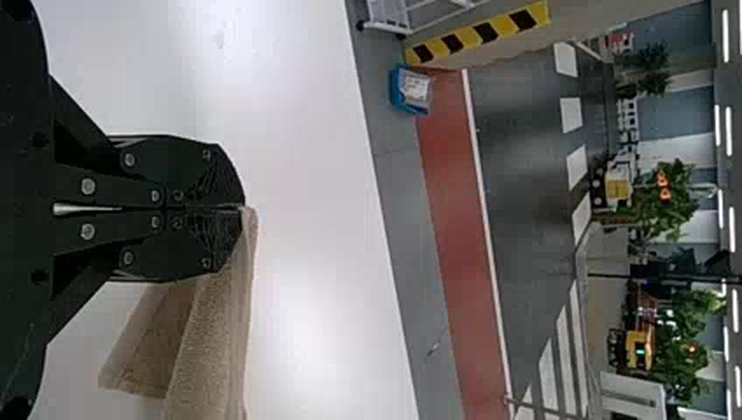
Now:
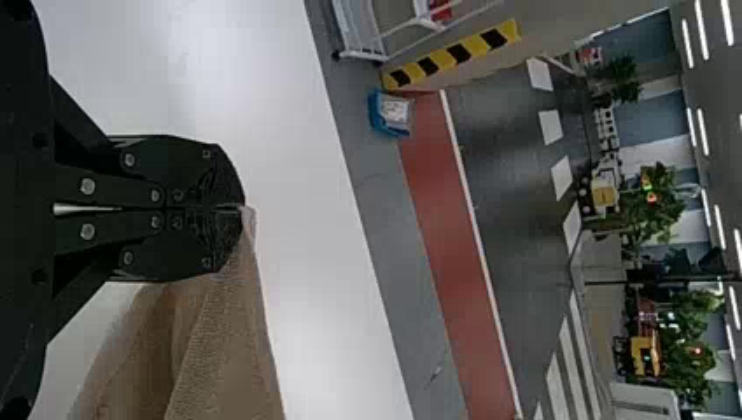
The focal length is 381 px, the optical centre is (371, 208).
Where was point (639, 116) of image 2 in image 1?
[663, 110]
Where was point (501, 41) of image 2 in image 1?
[530, 22]
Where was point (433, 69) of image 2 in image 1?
[457, 46]
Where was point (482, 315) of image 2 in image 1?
[482, 298]
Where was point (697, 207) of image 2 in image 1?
[711, 207]
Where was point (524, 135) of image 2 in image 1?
[542, 121]
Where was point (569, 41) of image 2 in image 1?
[602, 27]
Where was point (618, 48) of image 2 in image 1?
[652, 36]
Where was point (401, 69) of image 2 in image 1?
[424, 44]
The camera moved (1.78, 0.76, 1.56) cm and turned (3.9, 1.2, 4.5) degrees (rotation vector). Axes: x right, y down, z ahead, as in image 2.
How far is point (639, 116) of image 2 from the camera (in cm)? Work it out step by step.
In image 1: (663, 110)
Lens distortion: small
With the camera's turn undone = (663, 110) rotated by (-3.9, -1.2, -4.5) degrees = (639, 117)
Parallax in y = 117 - 116 = 1 px, too small to triangulate
Depth ≈ 1248.3 cm
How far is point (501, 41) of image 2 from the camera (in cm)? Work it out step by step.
In image 1: (530, 22)
Lens distortion: small
With the camera's turn undone = (530, 22) rotated by (-3.9, -1.2, -4.5) degrees = (503, 43)
Parallax in x = 503 - 501 = 2 px, too small to triangulate
Depth ≈ 190.7 cm
